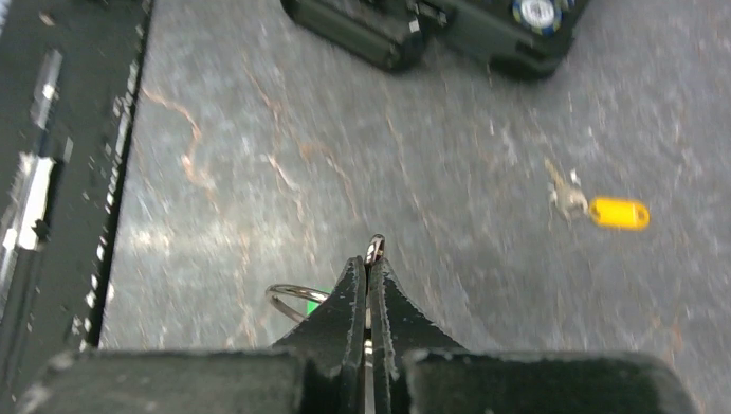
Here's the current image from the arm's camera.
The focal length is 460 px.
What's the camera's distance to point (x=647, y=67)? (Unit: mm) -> 403 mm
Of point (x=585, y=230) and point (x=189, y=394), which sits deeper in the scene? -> Point (x=585, y=230)
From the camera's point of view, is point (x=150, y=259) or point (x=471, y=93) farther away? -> Point (x=471, y=93)
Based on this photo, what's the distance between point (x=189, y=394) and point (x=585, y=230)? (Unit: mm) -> 363 mm
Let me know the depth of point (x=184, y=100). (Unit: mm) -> 373 mm
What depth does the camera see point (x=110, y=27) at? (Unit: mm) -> 392 mm
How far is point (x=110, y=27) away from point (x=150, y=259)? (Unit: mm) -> 211 mm
